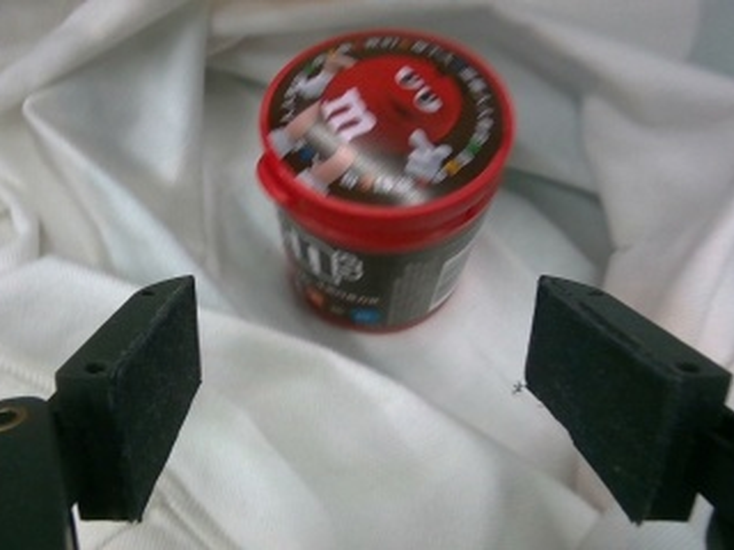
A gripper closing on the red lid at column 386, row 118 needs an opening of about 6.0 cm.
Relative to the camera, the red lid at column 386, row 118 sits at a depth of 12.0 cm.
